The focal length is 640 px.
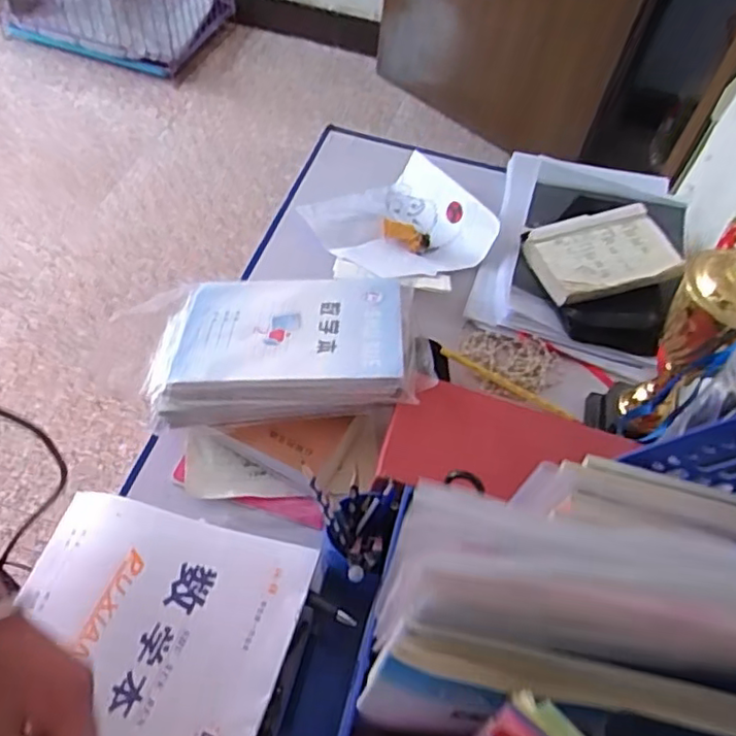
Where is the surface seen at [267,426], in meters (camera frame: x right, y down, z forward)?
(-0.091, 0.053, 0.578)

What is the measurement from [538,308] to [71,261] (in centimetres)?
113.9

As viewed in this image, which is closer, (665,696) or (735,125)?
(665,696)

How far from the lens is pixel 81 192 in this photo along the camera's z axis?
1.565m

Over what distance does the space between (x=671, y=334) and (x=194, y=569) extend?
1.413 ft

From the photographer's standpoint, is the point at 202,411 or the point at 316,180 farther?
the point at 316,180

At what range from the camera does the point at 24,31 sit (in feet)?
5.814

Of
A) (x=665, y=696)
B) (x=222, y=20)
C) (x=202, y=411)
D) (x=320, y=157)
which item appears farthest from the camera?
(x=222, y=20)

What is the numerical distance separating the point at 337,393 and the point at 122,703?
281mm

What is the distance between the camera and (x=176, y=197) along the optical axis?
1584mm

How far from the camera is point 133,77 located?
1.787m

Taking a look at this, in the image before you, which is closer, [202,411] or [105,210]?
[202,411]

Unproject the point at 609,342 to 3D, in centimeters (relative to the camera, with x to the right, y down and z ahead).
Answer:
(26.3, -2.7, 69.4)

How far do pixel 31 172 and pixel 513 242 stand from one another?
4.321 feet

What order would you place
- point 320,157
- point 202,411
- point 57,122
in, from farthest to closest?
point 57,122 > point 320,157 > point 202,411

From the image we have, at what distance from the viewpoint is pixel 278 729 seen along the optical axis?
0.466 meters

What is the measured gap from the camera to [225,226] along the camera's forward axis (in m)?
1.533

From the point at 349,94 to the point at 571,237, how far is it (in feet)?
4.428

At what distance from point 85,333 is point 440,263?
2.917 feet

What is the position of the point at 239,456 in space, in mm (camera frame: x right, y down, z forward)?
(-120, 82, 595)

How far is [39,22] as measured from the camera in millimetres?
1741

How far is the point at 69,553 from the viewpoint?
544mm

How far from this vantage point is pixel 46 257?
1.435 m
